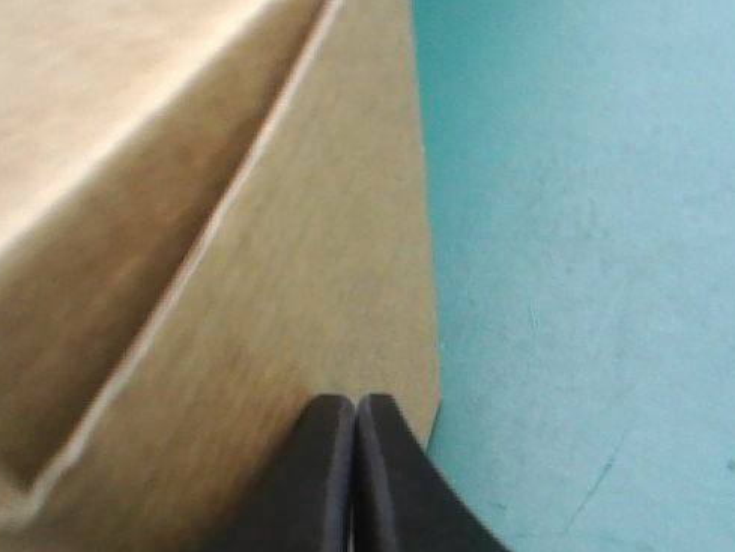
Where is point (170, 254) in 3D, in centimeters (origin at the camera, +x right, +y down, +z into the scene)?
(-2.1, -0.2, 7.9)

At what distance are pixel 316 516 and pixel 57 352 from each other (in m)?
0.03

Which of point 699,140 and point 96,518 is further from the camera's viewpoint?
point 699,140

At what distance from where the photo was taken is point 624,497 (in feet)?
0.83

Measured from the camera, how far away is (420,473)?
9.4 cm

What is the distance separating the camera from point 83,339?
0.07 meters

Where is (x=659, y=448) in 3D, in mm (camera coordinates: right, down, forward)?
(98, 58, 256)

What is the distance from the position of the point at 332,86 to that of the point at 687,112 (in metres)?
0.25

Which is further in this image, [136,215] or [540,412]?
[540,412]

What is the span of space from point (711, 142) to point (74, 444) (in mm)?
290

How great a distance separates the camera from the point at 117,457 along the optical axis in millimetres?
76

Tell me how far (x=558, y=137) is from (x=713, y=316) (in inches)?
3.67

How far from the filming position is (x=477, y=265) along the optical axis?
29.4 centimetres

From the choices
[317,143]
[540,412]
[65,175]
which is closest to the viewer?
[65,175]

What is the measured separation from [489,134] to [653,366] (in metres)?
0.12

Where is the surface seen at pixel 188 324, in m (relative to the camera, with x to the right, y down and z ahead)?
(-0.020, 0.005, 0.082)

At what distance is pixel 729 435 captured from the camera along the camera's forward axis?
0.26m

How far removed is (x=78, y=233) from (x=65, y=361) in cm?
1.2

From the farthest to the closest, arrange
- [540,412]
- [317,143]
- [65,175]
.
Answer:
1. [540,412]
2. [317,143]
3. [65,175]

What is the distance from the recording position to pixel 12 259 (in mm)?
62

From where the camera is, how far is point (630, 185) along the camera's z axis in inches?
11.70

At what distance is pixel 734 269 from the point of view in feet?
0.91
